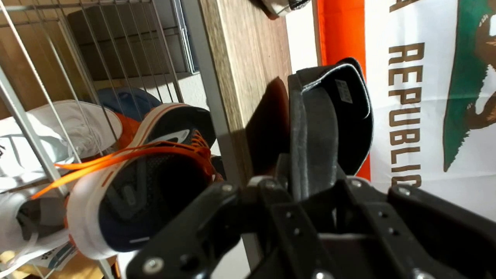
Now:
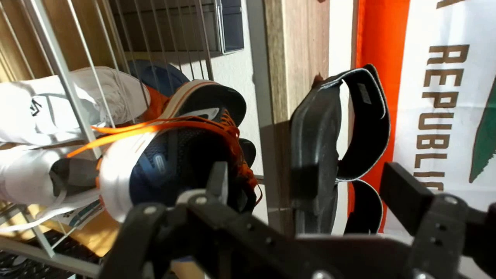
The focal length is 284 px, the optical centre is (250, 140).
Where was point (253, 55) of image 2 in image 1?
[203, 80]
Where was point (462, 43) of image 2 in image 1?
[417, 41]
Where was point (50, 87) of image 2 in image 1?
[11, 128]
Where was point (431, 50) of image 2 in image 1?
[390, 51]
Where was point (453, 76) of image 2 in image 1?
[414, 73]
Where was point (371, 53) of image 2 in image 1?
[336, 59]
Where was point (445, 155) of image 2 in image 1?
[418, 148]
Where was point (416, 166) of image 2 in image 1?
[392, 161]
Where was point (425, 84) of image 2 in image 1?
[390, 83]
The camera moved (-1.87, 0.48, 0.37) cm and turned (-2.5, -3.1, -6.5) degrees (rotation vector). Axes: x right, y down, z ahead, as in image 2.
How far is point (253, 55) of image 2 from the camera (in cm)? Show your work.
Same point in image 1: (203, 80)
Lens distortion: small
With the camera's turn undone = (203, 80) rotated by (2.5, 3.1, 6.5) degrees = (226, 63)
Disparity in x = 226 - 253 = -27 px
Pixels from centre = 226 - 250 = -24 px
Depth = (focal length × move right - pixels from centre × move ahead) / disparity = (284 × (-1.87) - (-24) × 0.37) / (-27) = (-531.08 - (-8.88)) / (-27) = -522.2 / (-27) = 19.3 cm
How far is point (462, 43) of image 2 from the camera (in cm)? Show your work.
Same point in image 1: (417, 41)
Lens distortion: small
With the camera's turn undone = (417, 41) rotated by (2.5, 3.1, 6.5) degrees = (453, 45)
Disparity in x = 453 - 462 = -9 px, too small to triangulate
Estimated depth ≈ 67.8 cm
